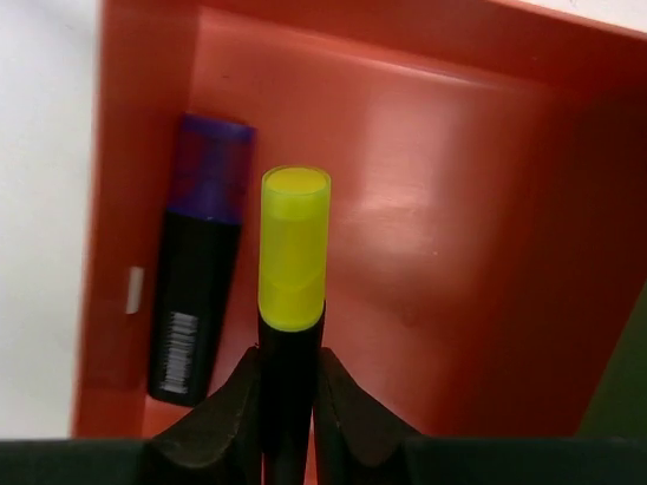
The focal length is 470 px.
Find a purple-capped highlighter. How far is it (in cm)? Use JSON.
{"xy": [214, 148], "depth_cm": 15.0}
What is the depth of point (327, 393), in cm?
10.2
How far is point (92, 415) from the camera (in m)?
0.130
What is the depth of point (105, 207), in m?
0.112
